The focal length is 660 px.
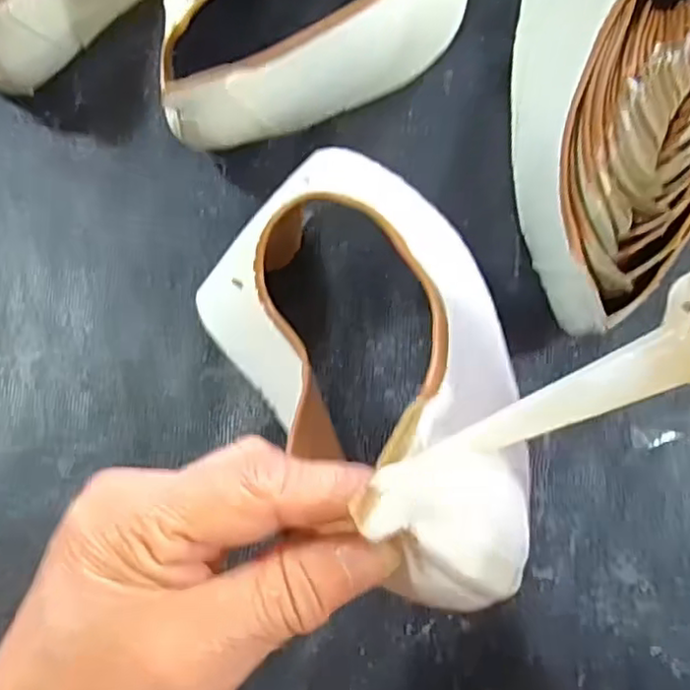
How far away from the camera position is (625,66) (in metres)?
0.316

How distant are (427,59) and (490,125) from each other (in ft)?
0.175

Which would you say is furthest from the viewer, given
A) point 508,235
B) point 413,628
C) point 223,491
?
point 508,235

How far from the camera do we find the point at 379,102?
387 millimetres

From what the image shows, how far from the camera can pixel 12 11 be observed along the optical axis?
327 millimetres

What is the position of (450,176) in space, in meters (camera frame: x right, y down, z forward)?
(0.058, -0.092, 0.369)

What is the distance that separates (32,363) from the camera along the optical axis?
1.119ft

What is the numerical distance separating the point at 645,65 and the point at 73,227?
29.8 cm

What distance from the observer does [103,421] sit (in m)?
0.336

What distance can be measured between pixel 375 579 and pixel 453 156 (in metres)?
0.275

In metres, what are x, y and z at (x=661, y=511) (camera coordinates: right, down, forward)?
(0.156, 0.082, 0.326)

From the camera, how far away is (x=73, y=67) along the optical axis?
39.0 cm

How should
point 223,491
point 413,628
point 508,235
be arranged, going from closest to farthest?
point 223,491 → point 413,628 → point 508,235

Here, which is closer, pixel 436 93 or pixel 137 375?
pixel 137 375

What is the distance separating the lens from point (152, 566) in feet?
0.468

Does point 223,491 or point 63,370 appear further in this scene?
point 63,370

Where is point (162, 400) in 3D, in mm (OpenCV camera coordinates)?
(-94, 29, 339)

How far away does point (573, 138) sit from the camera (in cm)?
31.3

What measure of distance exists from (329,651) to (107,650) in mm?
197

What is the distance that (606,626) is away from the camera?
1.021 ft

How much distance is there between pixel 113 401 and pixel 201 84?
0.161 m

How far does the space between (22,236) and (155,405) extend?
0.120m

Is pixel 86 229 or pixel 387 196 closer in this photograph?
pixel 387 196
